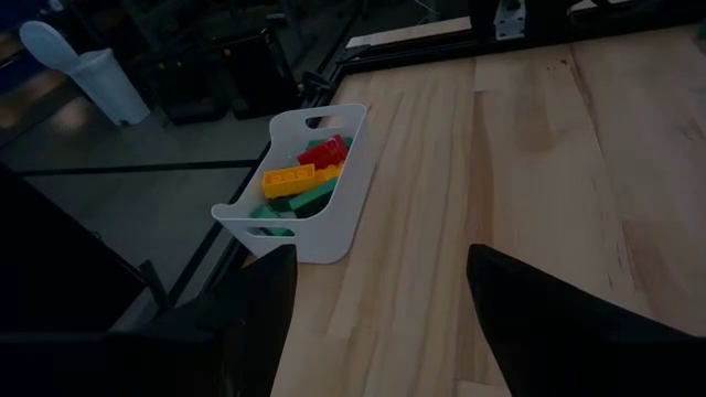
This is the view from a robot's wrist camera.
Of the white tray @ (298,188) and pixel (311,331), the one farther from the camera is the white tray @ (298,188).
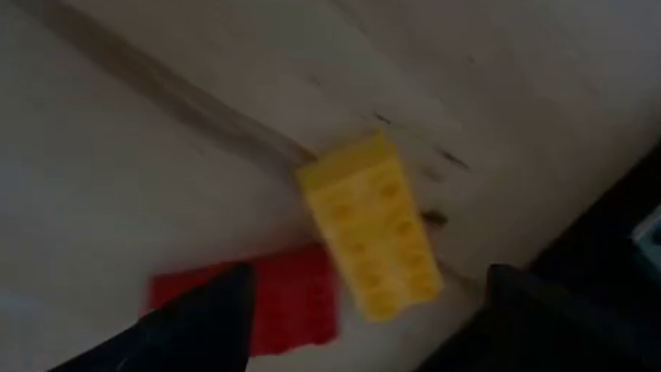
Of pixel (309,366) and pixel (533,112), the one farther from the camera is pixel (309,366).
